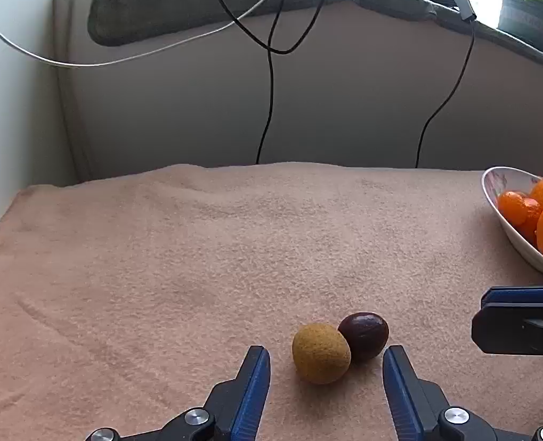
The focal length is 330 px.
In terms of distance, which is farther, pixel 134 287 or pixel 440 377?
pixel 134 287

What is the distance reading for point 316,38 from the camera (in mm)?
350

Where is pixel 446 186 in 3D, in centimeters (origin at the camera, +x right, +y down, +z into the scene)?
(17.2, -3.9, 29.3)

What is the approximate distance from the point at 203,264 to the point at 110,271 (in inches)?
2.45

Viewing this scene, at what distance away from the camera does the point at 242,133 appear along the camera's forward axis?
1.344 feet

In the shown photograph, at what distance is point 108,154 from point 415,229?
0.39 m

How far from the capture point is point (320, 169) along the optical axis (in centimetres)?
29.2

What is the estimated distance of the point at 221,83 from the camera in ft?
1.22

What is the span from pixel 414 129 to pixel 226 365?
0.43 metres

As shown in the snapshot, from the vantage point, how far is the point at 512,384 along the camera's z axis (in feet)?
0.42

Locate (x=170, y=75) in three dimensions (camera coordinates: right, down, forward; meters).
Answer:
(-0.125, -0.175, 0.356)

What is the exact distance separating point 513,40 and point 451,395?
0.54 metres

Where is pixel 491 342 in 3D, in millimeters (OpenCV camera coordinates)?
(78, 42, 92)

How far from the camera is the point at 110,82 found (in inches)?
13.64

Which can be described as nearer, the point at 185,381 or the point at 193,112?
the point at 185,381

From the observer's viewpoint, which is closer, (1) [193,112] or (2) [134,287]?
(2) [134,287]

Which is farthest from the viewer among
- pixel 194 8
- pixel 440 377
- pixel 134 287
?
pixel 194 8

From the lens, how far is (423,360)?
14.6 centimetres

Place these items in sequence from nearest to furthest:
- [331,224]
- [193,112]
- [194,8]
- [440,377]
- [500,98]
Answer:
[440,377] < [331,224] < [194,8] < [193,112] < [500,98]

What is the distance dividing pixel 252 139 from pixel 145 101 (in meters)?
0.15

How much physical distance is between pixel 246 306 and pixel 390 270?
0.10 metres

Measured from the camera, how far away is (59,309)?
0.539 ft

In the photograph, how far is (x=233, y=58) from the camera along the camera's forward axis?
13.90 inches
